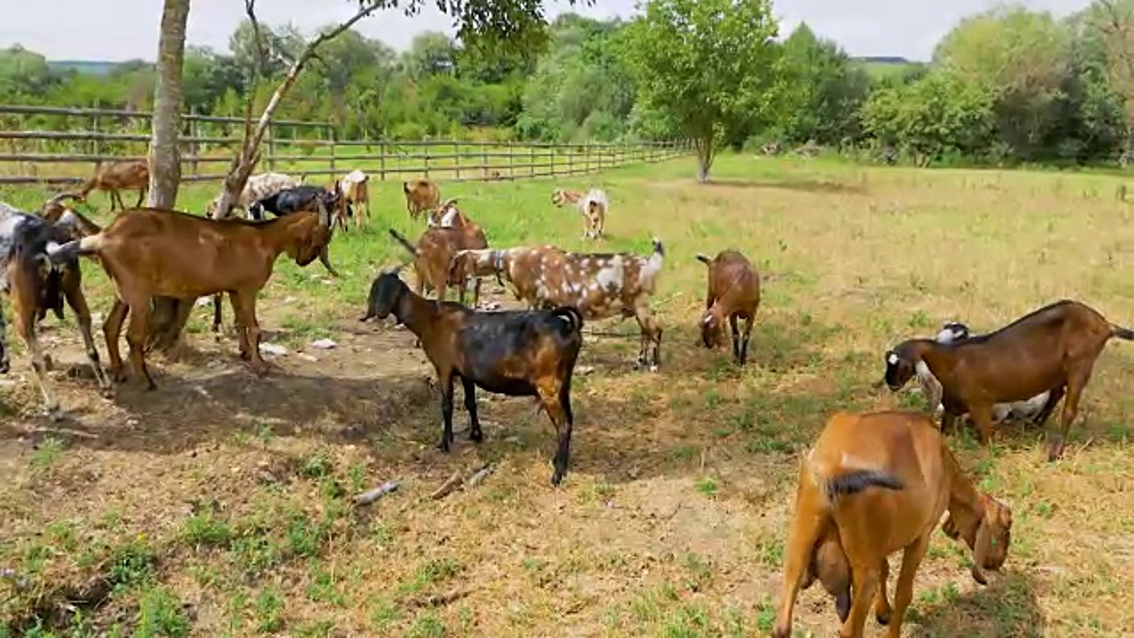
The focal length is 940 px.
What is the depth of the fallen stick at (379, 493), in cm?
607.8
